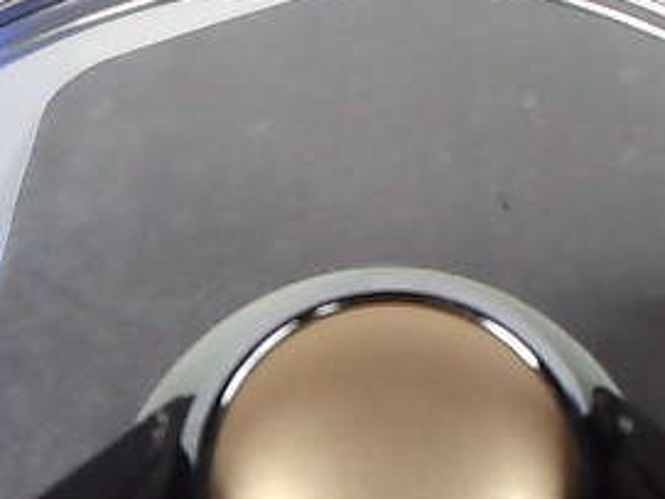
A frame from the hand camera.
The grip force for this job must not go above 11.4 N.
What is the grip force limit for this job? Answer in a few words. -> 11.4 N at most
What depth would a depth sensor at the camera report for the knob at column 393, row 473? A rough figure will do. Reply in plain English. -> The distance between the lens and the knob at column 393, row 473 is 109 mm.
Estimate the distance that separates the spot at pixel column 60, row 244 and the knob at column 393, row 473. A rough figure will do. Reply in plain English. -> From the spot at pixel column 60, row 244 to the knob at column 393, row 473 it is 697 mm.
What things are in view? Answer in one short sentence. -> A round gold-coloured knob with a shiny metal rim, a clear curved glass edge, a grey surface and two black gripper fingers are in view.
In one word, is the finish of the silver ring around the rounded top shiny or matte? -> Shiny
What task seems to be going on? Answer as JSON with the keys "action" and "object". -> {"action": "grasp", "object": "lid knob"}
